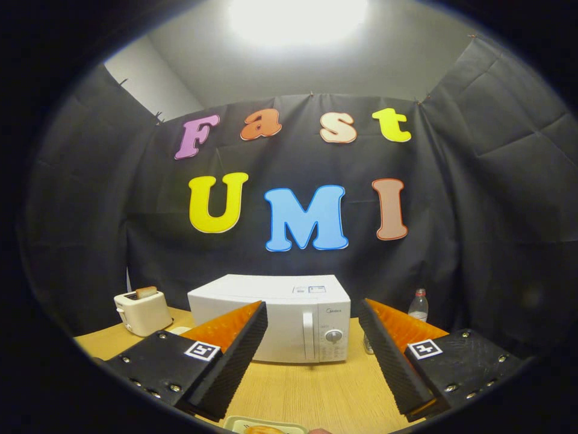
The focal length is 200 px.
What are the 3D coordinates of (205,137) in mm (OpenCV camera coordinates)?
(-490, -516, 966)

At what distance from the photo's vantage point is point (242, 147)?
3.040 feet

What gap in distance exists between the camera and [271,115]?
3.113ft

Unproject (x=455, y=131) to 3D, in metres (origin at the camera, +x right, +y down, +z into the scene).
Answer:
(0.720, -0.461, 0.562)

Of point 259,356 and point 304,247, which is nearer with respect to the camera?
point 259,356

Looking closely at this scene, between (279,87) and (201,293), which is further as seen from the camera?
(279,87)

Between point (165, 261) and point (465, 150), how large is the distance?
148.7cm

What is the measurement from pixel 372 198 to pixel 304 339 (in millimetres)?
660

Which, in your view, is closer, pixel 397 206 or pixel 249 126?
pixel 397 206

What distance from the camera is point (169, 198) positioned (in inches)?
35.09

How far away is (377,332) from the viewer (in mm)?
93

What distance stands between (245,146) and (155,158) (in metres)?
0.60

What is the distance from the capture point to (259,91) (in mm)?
1761

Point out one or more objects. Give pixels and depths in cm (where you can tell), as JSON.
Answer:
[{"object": "vertical white handle", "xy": [308, 336], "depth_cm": 35.7}, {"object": "light wooden counter", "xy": [310, 392]}]

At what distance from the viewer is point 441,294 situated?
0.57m

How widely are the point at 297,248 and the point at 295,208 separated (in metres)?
0.19

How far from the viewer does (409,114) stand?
822 millimetres

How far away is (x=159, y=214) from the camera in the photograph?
870 mm
